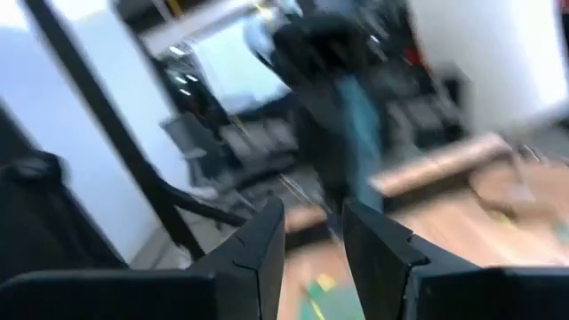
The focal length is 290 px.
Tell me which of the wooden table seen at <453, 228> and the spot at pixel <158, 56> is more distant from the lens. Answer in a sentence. The spot at pixel <158, 56> sits farther back.
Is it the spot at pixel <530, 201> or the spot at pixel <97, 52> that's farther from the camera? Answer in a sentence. The spot at pixel <97, 52>, it's more distant.
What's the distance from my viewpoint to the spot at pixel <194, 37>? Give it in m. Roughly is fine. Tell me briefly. Somewhere near 2.8 meters.
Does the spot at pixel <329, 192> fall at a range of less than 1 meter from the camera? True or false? True
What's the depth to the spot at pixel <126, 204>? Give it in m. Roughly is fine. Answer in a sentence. The spot at pixel <126, 204> sits about 3.1 meters away.
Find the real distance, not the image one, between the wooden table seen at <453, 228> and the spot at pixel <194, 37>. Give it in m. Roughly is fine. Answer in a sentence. They're about 2.9 meters apart.
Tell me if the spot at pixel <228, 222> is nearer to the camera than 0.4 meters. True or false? False
